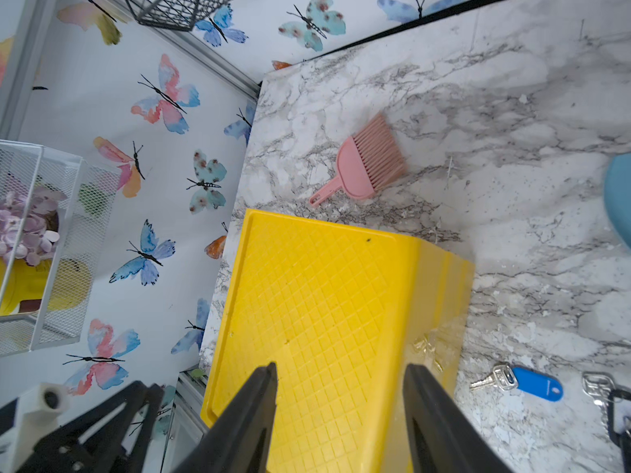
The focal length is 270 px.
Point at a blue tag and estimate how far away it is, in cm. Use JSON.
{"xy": [535, 383], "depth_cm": 29.4}
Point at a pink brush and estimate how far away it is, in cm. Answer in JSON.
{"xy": [369, 160], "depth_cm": 46.0}
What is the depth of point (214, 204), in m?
0.72
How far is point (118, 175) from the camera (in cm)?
43.4
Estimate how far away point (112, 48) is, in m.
0.52
